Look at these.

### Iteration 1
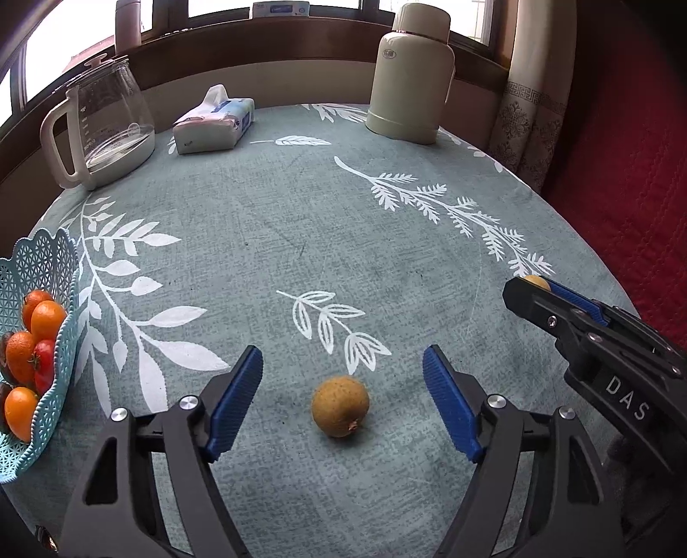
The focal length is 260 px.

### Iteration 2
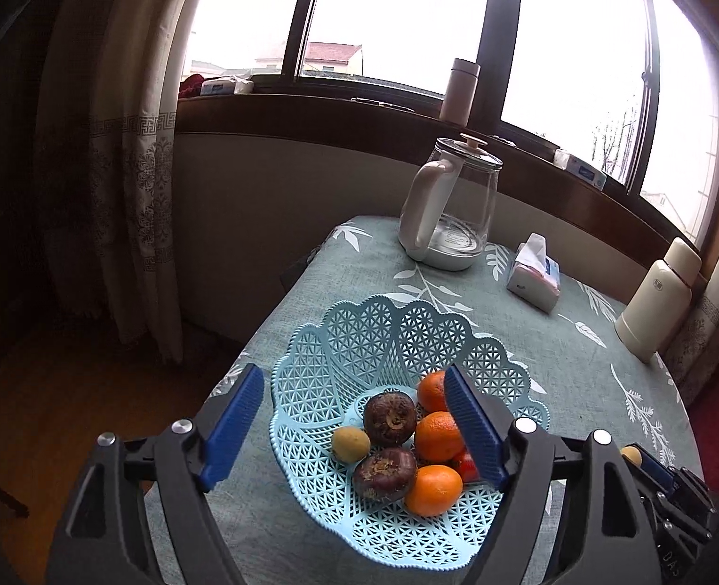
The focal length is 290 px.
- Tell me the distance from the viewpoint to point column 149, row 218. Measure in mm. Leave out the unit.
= 632
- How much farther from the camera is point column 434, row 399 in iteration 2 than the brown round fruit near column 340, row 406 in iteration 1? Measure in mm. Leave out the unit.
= 110
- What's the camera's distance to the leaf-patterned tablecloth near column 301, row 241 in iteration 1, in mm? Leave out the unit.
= 198
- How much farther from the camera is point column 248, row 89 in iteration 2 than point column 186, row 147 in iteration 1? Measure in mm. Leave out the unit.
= 324
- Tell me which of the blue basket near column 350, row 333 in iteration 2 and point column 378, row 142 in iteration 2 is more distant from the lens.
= point column 378, row 142 in iteration 2
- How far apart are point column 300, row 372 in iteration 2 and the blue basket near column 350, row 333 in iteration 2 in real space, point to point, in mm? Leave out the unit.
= 60
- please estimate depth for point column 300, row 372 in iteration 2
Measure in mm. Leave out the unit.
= 191
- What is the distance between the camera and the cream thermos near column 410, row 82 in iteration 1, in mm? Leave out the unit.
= 297
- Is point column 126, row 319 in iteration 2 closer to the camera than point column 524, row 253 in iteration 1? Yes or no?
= No.
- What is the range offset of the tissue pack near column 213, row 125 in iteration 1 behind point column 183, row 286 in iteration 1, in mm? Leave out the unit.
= 111
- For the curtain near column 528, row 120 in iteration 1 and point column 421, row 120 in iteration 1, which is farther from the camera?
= curtain near column 528, row 120 in iteration 1
